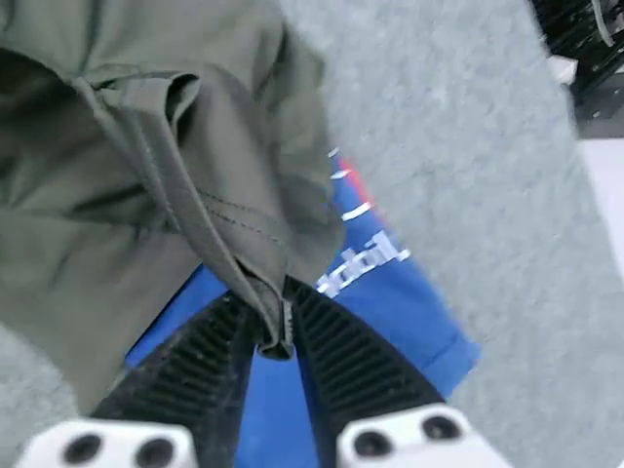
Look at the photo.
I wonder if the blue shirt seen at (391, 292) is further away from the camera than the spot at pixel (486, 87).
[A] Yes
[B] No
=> [B]
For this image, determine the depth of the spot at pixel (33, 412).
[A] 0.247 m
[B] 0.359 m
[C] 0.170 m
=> [A]
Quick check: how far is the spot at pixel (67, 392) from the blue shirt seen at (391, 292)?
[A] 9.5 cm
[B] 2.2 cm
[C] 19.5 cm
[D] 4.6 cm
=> [C]
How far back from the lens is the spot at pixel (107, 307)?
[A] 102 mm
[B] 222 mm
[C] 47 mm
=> [B]
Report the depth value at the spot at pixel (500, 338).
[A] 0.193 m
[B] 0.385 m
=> [B]
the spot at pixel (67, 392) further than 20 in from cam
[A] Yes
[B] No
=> [B]
